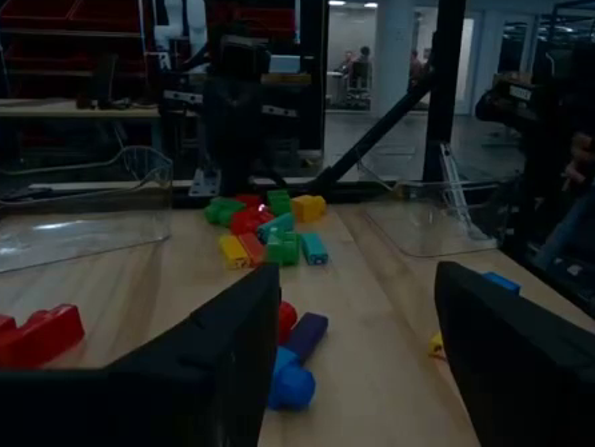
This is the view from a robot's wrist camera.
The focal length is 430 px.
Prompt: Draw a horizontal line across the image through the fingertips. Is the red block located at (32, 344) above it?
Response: no

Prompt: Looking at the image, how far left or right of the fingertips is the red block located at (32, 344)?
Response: 248 millimetres to the left

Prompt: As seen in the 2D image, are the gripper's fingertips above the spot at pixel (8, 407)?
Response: yes

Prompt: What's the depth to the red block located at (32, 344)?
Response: ~348 millimetres

